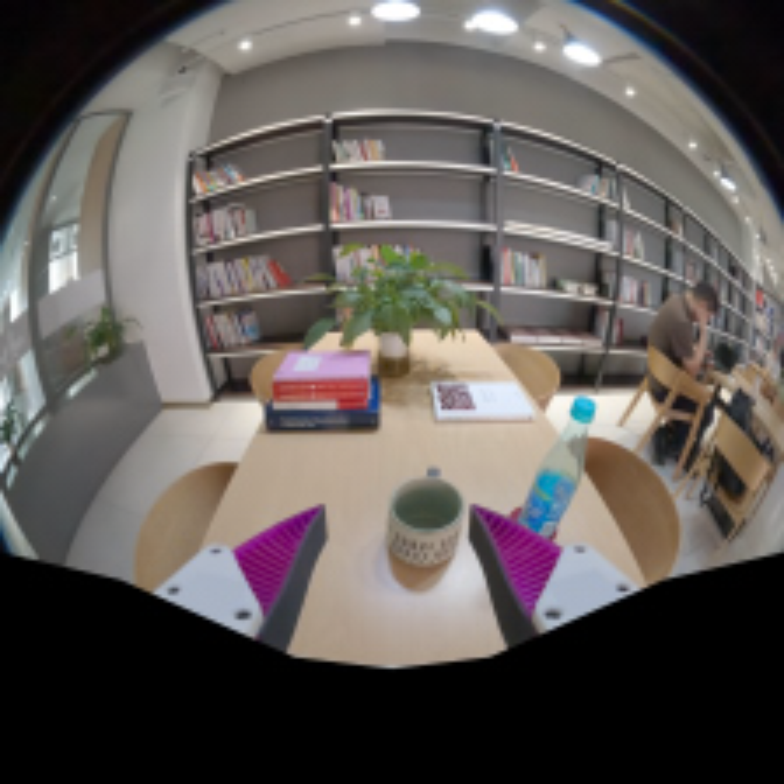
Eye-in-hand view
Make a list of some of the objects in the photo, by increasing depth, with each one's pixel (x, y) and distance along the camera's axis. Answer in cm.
- clear plastic bottle: [561, 467]; 32.4 cm
- ceramic mug: [425, 516]; 41.9 cm
- wooden chair: [180, 519]; 47.7 cm
- dark blue book: [365, 418]; 63.9 cm
- white book: [453, 400]; 72.1 cm
- green potted plant: [390, 295]; 72.7 cm
- wooden chair: [267, 365]; 100.6 cm
- wooden chair: [533, 369]; 110.3 cm

